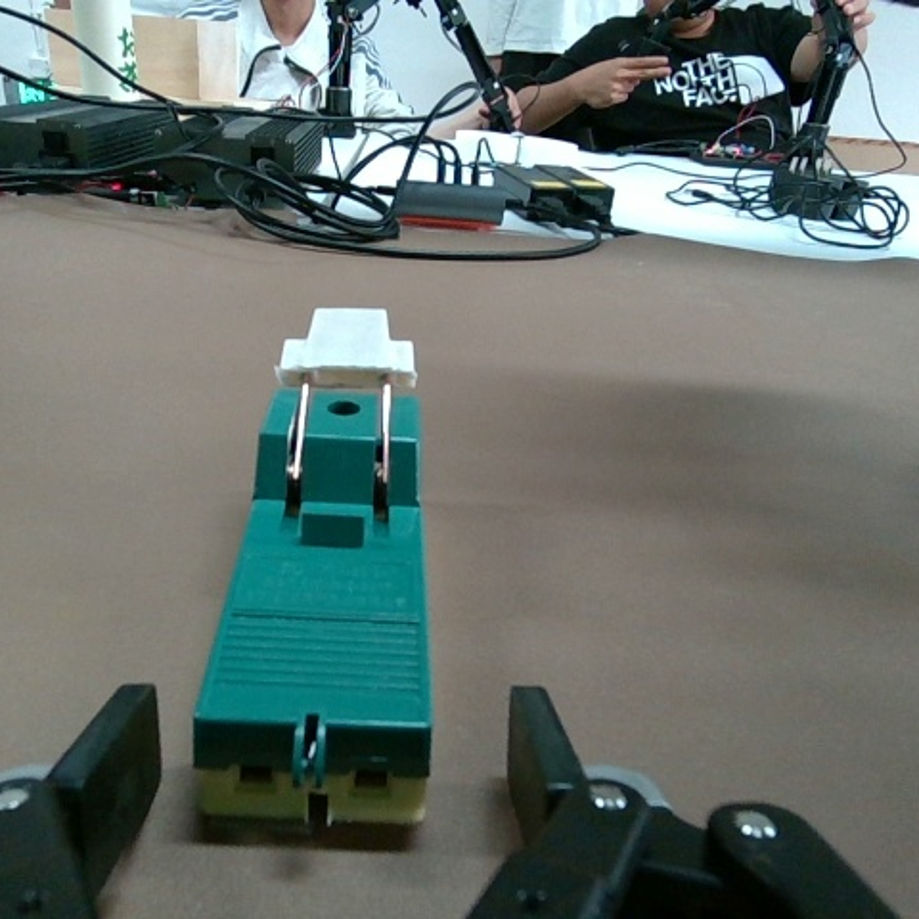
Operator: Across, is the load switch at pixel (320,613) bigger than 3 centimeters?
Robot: yes
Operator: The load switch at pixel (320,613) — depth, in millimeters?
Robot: roughly 155 millimeters
